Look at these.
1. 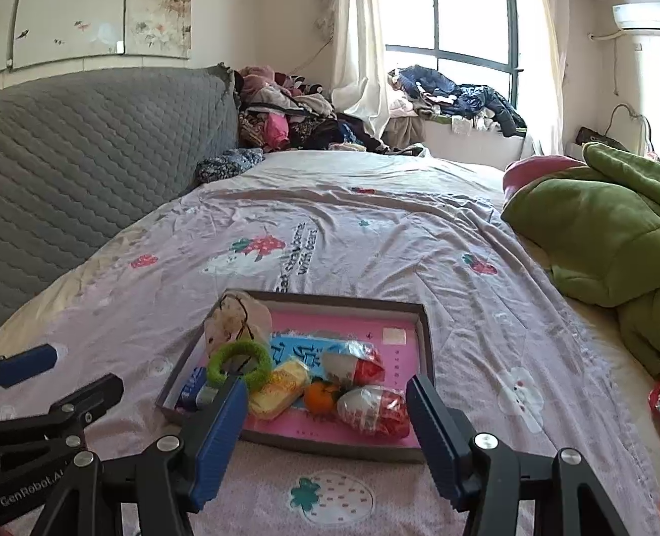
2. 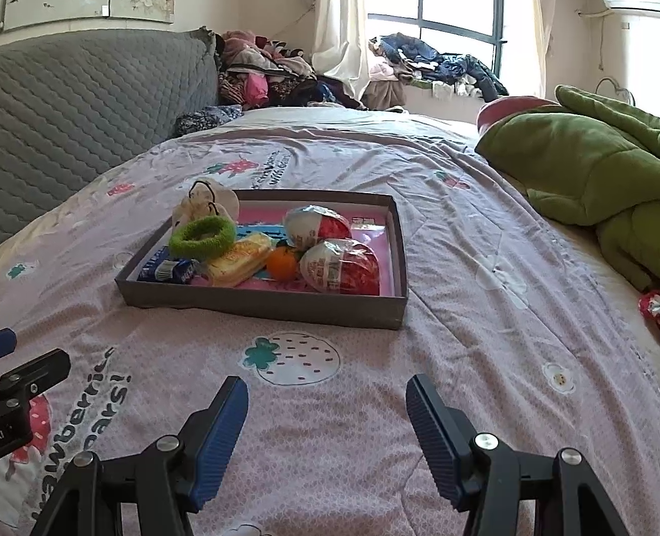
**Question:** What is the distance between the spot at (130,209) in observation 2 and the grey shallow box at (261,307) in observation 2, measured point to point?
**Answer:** approximately 0.40 m

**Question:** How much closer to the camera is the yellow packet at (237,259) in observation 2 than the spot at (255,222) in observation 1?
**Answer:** 0.43 m

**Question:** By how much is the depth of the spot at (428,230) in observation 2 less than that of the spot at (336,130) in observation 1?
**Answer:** 1.42 m

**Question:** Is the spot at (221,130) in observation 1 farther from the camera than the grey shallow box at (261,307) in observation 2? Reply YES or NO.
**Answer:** YES

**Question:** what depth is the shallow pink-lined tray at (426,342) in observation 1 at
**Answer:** approximately 0.37 m

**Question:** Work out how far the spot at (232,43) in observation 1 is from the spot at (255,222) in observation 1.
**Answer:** approximately 2.00 m

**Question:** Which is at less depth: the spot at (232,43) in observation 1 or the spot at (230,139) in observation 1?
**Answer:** the spot at (230,139) in observation 1

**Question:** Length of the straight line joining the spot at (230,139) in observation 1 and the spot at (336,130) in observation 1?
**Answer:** approximately 0.67 m

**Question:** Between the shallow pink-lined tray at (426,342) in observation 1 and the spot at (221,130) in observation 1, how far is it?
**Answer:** approximately 1.50 m

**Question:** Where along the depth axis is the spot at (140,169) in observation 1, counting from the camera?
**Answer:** approximately 0.91 m

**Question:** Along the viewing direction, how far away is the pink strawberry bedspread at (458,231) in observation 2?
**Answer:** approximately 0.40 m

